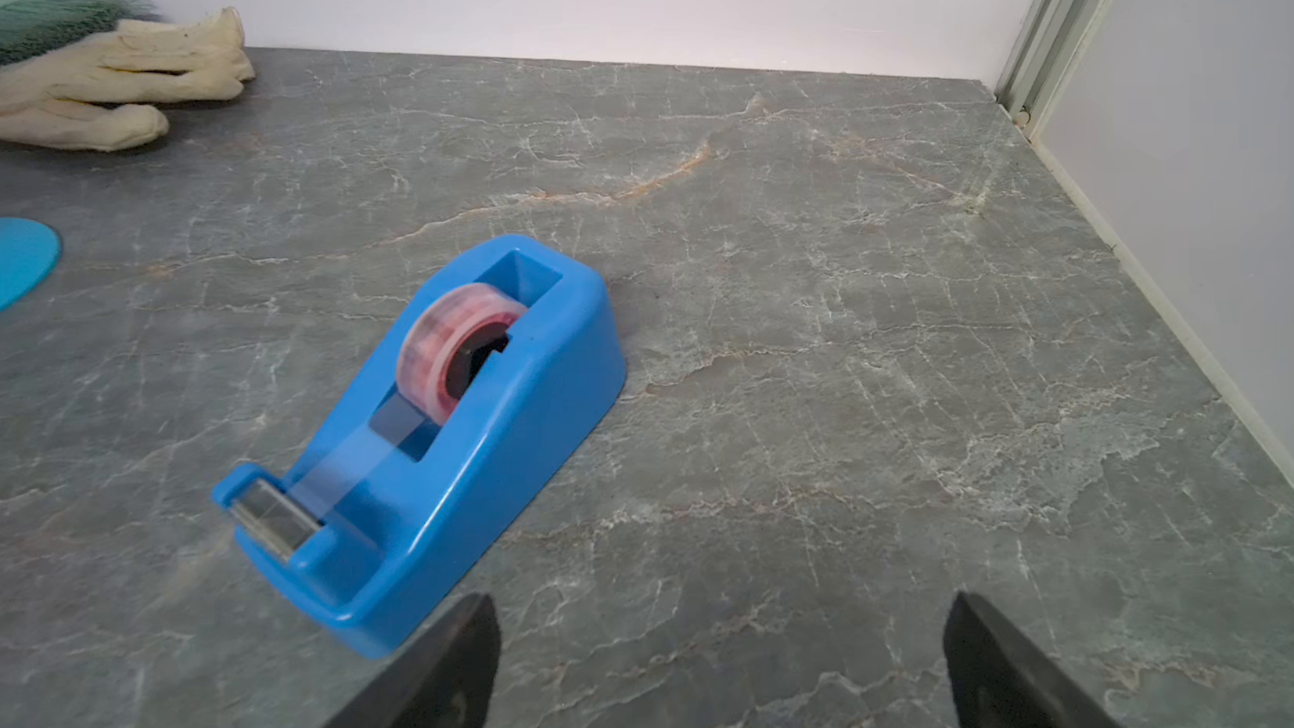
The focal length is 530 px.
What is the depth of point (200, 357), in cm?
20.8
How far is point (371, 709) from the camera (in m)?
0.067
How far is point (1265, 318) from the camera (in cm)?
26.4
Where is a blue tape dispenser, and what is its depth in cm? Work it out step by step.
Pixel: (491, 380)
Opposite edges: (367, 359), (517, 514)
Size in pixels = sqrt((517 - 367)^2 + (514 - 359)^2) = 216 px
Real size ≈ 6.5 cm
Depth = focal length * real size / size in pixels = 530 * 6.5 / 216 = 15.9 cm
